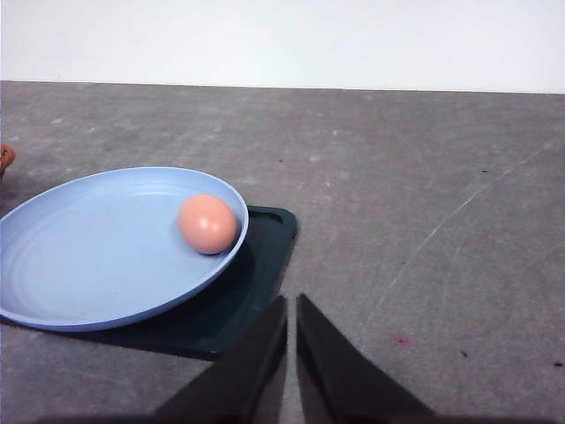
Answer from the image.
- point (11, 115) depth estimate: 62.7 cm
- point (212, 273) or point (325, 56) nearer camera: point (212, 273)
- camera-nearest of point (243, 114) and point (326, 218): point (326, 218)
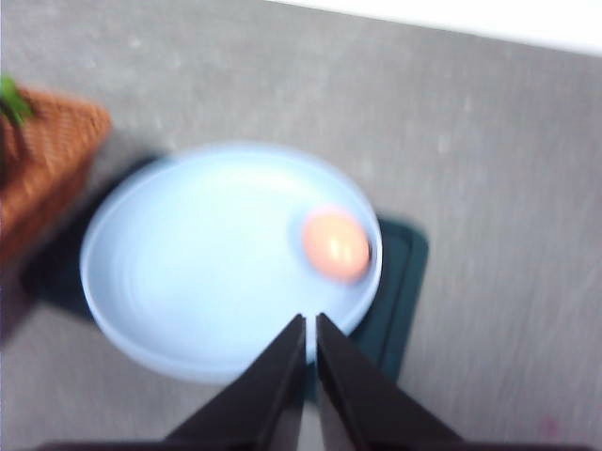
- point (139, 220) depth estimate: 32.0 cm
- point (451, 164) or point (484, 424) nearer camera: point (484, 424)
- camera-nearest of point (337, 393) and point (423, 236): point (337, 393)
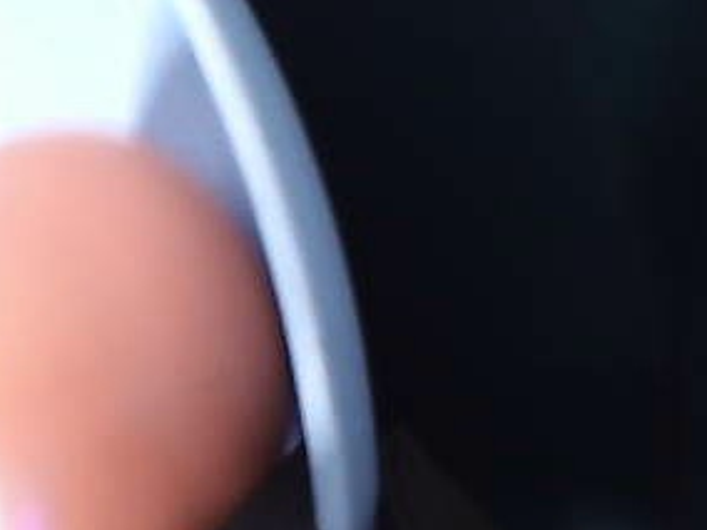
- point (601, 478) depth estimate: 12.0 cm
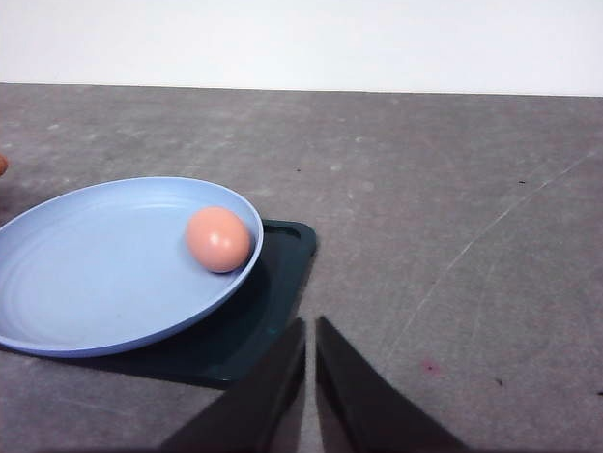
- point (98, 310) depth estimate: 29.2 cm
